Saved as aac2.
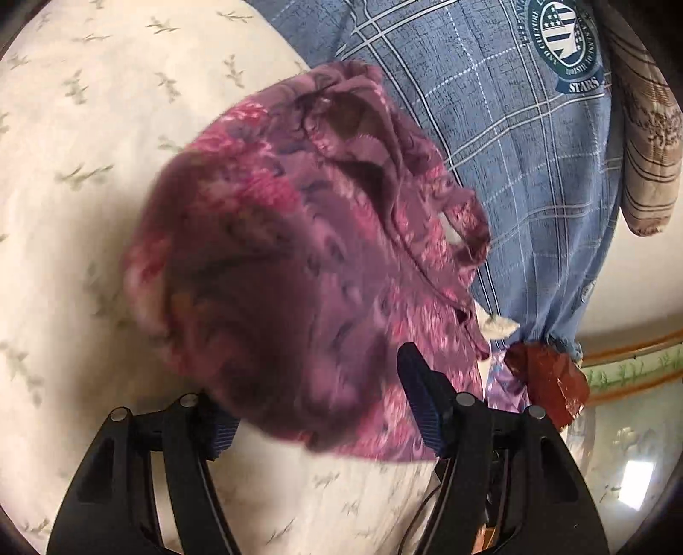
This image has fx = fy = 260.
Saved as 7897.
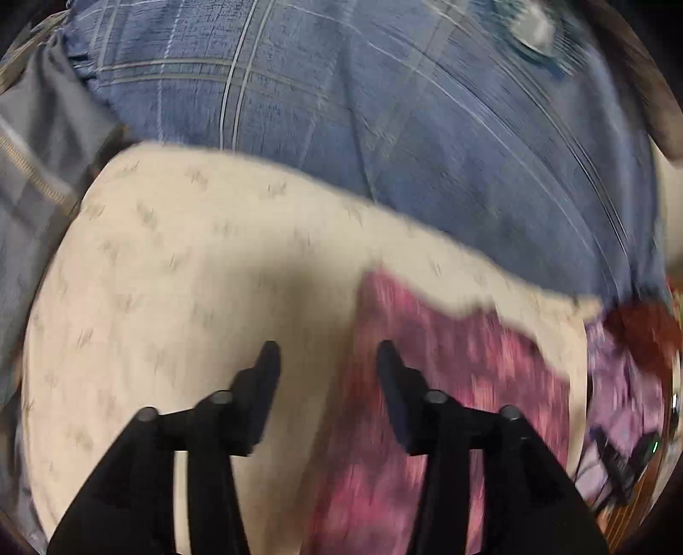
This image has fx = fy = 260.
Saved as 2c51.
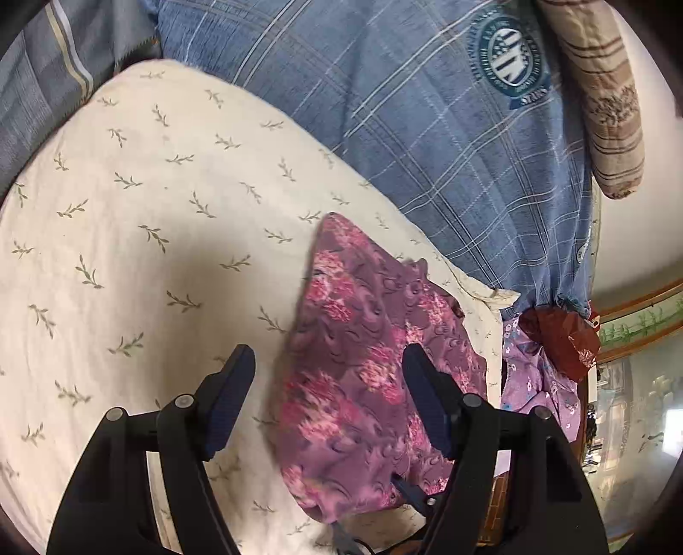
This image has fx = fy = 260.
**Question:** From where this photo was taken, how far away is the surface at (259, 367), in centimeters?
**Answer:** The depth at the surface at (259, 367) is 17.3cm.

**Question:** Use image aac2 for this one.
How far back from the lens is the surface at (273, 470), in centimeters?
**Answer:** From the lens, the surface at (273, 470) is about 10.3cm away.

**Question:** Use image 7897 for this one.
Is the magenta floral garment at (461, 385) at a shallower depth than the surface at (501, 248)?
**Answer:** Yes.

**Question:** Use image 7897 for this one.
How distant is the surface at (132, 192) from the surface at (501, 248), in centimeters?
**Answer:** In the real scene, the surface at (501, 248) and the surface at (132, 192) are separated by 42.2cm, point to point.

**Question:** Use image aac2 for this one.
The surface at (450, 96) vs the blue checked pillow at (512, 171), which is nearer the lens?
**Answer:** Comparing the surface at (450, 96) and the blue checked pillow at (512, 171), the smaller distance from the camera belongs to the surface at (450, 96).

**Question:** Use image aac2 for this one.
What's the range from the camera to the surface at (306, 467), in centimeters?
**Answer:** The surface at (306, 467) has a depth from the camera of 11.9cm.

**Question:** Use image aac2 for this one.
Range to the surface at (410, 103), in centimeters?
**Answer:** The surface at (410, 103) appears at a camera distance of 18.1cm.

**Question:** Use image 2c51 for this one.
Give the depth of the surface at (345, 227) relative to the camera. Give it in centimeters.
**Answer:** Looking through the camera, the surface at (345, 227) is about 26.4cm away.

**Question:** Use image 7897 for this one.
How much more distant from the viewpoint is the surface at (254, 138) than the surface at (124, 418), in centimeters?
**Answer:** Seen from the camera, the surface at (254, 138) lies further off than the surface at (124, 418) by about 8.7cm.

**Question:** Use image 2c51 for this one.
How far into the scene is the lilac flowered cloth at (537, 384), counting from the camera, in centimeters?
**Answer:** The camera sees the lilac flowered cloth at (537, 384) at a depth of 49.7cm.

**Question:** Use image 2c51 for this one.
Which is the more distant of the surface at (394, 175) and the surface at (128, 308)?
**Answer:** Measured from the camera, the farther of the surface at (394, 175) and the surface at (128, 308) is the surface at (394, 175).

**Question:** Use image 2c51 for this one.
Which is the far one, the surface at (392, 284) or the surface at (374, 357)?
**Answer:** Between the surface at (392, 284) and the surface at (374, 357), the one lying at greater depth is the surface at (392, 284).

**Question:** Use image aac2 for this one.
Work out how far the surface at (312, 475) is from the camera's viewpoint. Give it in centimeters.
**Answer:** From the look of it, the surface at (312, 475) is 12.1cm from the camera.

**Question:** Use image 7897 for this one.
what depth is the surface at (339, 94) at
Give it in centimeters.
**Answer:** The z-distance from the camera to the surface at (339, 94) is 17.9cm.

